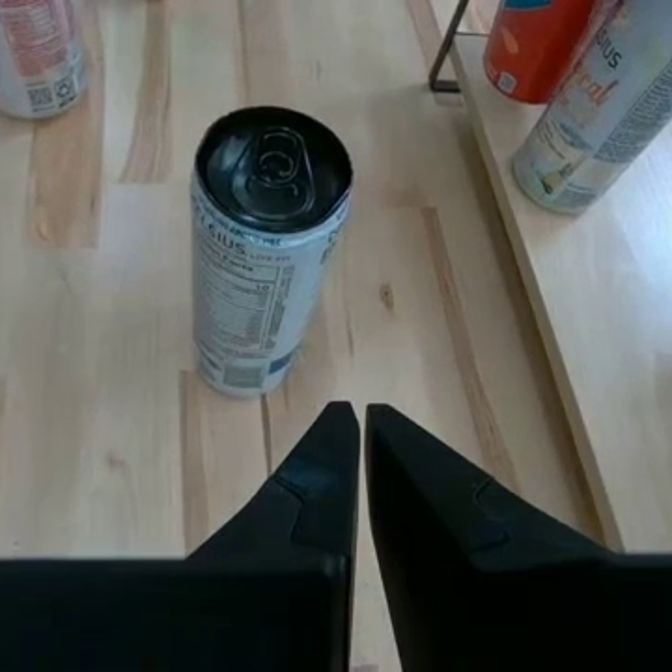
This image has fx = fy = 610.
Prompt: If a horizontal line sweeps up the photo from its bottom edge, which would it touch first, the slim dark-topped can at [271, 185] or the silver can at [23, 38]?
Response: the slim dark-topped can

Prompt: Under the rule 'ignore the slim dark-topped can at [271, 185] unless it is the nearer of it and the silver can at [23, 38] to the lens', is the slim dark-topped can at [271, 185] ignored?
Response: no

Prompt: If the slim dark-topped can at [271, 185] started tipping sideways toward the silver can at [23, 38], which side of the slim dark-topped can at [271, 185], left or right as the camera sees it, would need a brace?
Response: left

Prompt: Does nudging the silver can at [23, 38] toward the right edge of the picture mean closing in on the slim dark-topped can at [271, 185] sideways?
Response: yes

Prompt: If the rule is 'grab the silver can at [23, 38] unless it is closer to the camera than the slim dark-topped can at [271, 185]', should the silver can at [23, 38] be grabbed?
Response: yes

